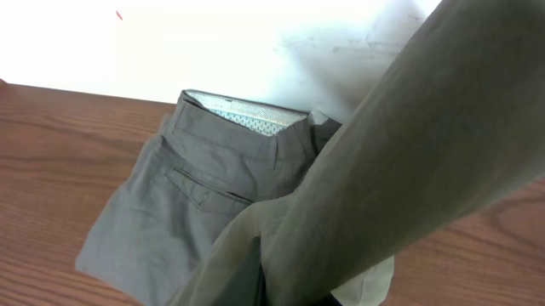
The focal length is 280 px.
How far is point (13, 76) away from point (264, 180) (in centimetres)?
49.9

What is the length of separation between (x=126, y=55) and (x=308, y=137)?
0.257 meters

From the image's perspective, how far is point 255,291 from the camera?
6.1 cm

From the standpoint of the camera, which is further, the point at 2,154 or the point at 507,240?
the point at 2,154

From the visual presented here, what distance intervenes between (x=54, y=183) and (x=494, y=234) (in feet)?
1.969

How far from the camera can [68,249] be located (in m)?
0.366

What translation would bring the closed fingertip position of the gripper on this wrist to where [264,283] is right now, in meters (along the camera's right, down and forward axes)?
(-0.002, 0.001, -0.022)

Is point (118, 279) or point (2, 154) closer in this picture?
point (118, 279)

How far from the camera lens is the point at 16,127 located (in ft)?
1.525

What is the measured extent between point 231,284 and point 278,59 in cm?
27.1

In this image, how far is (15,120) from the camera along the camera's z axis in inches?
18.60

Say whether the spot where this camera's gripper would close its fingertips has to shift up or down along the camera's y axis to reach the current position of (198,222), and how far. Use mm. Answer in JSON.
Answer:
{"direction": "down", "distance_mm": 52}

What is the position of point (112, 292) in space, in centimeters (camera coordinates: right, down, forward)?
(-19.9, 17.2, 33.7)

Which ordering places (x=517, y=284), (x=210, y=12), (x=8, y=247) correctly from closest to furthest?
(x=210, y=12) < (x=517, y=284) < (x=8, y=247)

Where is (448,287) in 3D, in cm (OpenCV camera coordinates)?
(19.3, 14.9, 30.4)

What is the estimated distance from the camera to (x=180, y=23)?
0.925 ft

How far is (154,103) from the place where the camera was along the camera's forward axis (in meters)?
0.454

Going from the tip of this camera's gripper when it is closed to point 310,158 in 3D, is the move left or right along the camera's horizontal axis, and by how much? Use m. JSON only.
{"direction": "right", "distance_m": 0.043}

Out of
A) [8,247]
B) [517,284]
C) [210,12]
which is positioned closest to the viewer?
[210,12]

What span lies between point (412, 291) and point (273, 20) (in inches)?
12.69

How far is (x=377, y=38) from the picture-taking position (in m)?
0.247

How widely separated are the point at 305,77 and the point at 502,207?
0.948 ft

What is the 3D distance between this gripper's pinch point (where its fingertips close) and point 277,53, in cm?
24.1

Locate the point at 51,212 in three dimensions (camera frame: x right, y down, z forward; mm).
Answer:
(-319, 85, 391)

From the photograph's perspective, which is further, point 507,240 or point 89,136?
point 89,136

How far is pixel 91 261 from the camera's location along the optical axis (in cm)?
32.0

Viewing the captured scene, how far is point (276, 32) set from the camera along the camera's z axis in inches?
10.47
